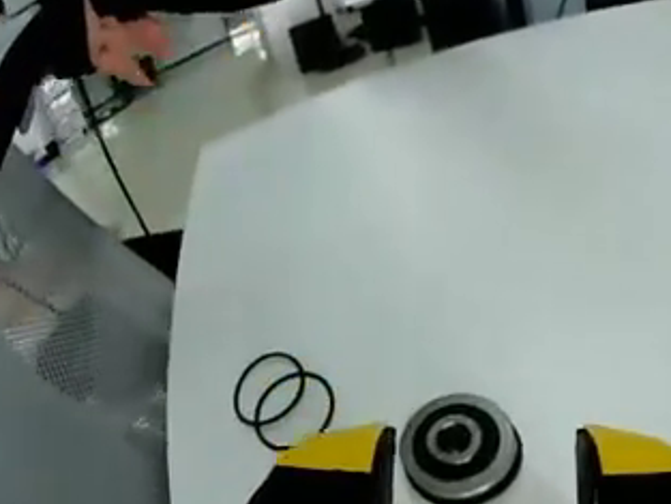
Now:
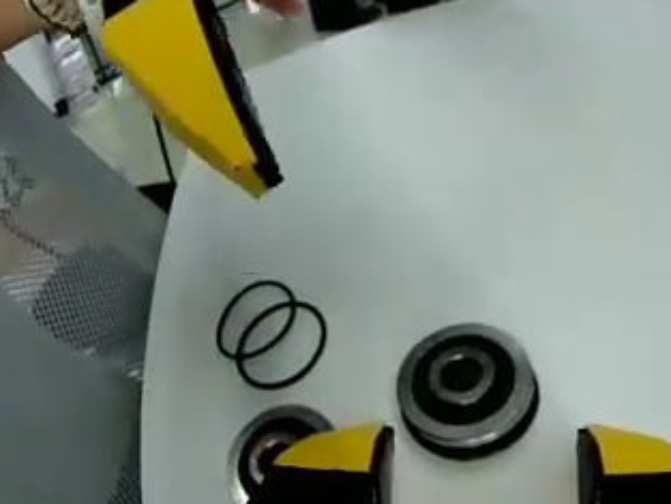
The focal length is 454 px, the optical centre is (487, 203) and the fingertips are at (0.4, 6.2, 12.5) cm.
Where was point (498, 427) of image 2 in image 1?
[488, 480]
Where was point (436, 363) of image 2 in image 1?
[432, 429]
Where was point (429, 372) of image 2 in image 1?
[427, 437]
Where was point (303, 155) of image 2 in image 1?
[297, 215]
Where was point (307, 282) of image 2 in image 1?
[313, 351]
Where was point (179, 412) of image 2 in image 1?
[204, 472]
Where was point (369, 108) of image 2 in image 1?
[358, 171]
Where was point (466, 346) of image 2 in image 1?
[456, 414]
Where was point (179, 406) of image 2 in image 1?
[203, 465]
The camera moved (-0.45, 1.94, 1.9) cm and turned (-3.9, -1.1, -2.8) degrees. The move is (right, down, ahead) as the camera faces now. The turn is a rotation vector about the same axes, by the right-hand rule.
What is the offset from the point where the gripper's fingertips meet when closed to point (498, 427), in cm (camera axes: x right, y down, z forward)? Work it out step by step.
Match in image 1: (488, 480)
Lens distortion: too large to triangulate
Estimated depth ≈ 11.7 cm
Right of the camera ≈ 0.3 cm
Down from the camera ≈ 6.3 cm
From the fingertips = (right, down, depth) - fingertips = (0.3, 6.3, 11.7) - (0.4, 6.2, 12.5) = (-0.1, 0.1, -0.8) cm
Between the fingers? yes
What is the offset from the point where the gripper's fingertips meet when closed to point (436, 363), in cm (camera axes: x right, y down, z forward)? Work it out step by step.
Match in image 1: (432, 429)
Lens distortion: too large to triangulate
Estimated depth ≈ 13.2 cm
Right of the camera ≈ -1.6 cm
Down from the camera ≈ 4.9 cm
From the fingertips = (right, down, depth) - fingertips = (-1.6, 4.9, 13.2) - (0.4, 6.2, 12.5) = (-2.0, -1.3, 0.7) cm
Between the fingers? maybe
